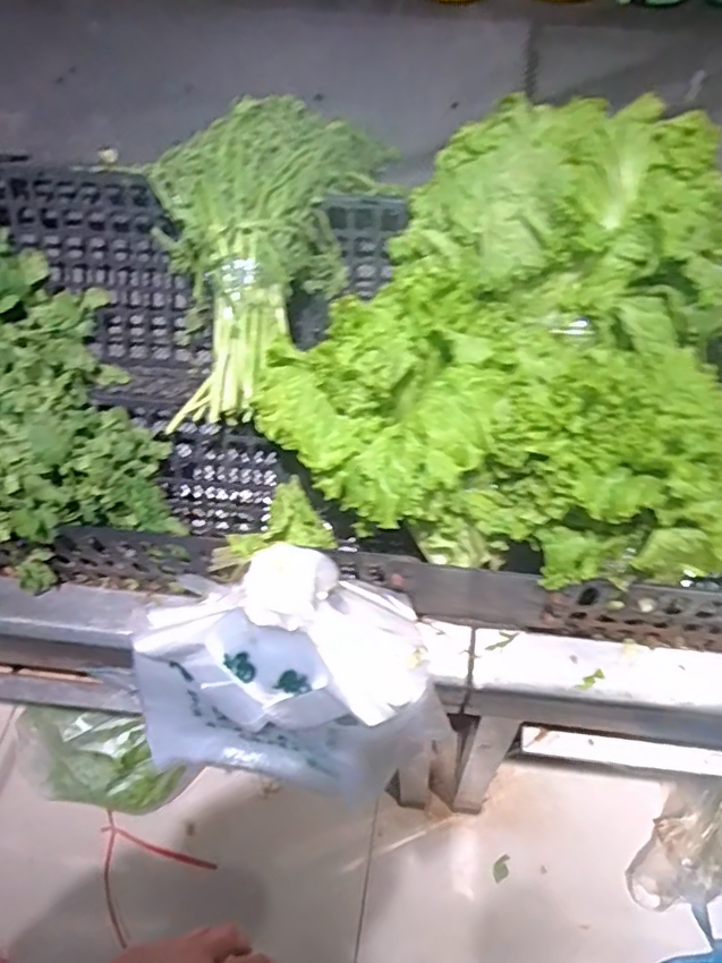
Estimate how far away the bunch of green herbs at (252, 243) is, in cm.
63.5
